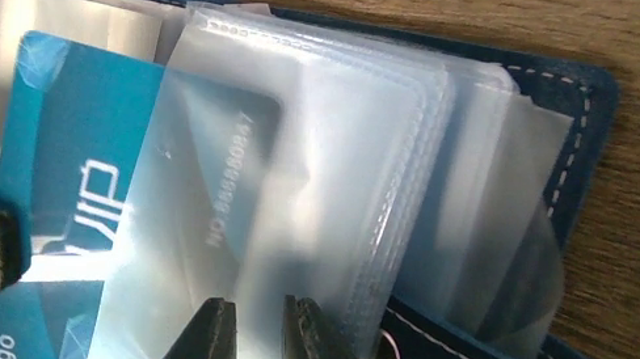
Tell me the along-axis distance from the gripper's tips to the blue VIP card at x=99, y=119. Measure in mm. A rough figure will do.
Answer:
19 millimetres
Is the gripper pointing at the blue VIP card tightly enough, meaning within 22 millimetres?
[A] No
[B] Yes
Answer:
A
